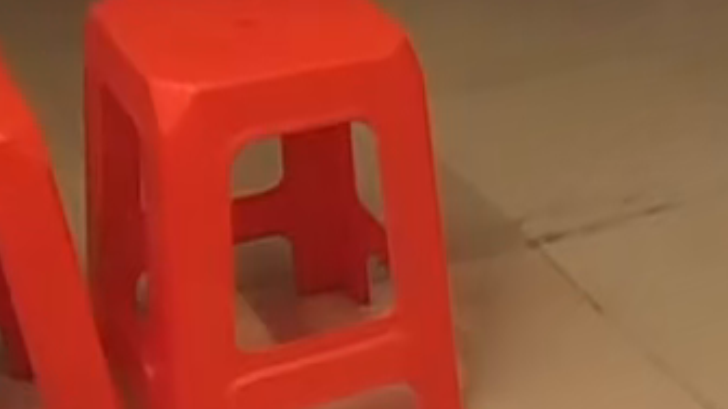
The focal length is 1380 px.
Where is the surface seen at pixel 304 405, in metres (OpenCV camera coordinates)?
(-0.063, 0.212, 1.451)

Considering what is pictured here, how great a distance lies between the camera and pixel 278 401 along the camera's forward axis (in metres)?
1.426

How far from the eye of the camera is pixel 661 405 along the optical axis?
1.588m

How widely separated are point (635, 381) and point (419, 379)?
29.1 centimetres

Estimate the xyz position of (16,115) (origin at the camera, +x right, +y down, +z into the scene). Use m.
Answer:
(-0.284, -0.072, 1.158)

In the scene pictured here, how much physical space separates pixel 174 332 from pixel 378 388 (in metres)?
0.222

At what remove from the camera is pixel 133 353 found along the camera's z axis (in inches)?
56.44

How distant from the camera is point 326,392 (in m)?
1.433

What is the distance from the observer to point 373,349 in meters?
1.418

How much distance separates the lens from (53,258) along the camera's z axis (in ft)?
4.196

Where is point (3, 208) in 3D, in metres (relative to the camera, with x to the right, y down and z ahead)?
(-0.306, 0.005, 1.198)

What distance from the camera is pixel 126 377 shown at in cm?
143.4

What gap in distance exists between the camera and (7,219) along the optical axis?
121.5 cm

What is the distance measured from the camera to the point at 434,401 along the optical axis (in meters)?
1.511
